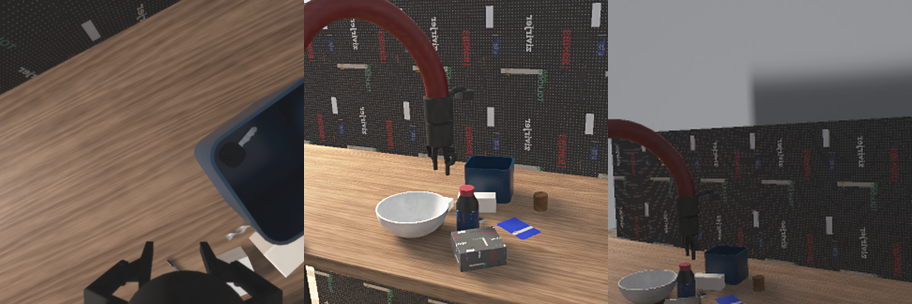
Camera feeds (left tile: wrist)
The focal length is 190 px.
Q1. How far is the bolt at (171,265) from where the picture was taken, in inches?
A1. 9 in from the camera.

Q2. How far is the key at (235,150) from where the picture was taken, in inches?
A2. 8 in from the camera.

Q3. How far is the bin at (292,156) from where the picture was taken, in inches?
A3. 8 in from the camera.

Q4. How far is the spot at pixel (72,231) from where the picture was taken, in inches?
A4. 9 in from the camera.

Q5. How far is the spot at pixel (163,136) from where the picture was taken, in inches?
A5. 9 in from the camera.

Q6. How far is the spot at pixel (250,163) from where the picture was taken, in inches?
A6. 8 in from the camera.

